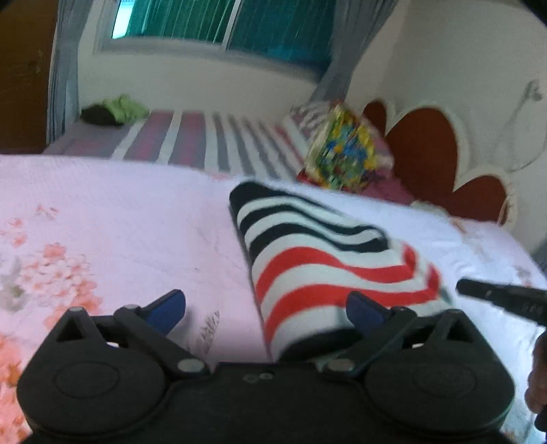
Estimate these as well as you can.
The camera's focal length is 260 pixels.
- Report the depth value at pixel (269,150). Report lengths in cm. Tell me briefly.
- The distance from the camera to pixel (269,150) is 124.8 cm.
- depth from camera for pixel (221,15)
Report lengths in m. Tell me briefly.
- Along the camera's viewing axis, pixel (221,15) is 1.173 m out.
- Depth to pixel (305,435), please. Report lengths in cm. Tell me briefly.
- The estimated depth of pixel (305,435) from the camera is 3.9 cm.
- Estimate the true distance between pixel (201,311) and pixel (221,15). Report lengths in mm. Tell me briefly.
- A string stretched from pixel (201,311) to pixel (221,15) would measure 1765 mm.
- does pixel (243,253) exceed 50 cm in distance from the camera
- no
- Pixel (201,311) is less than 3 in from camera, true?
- no
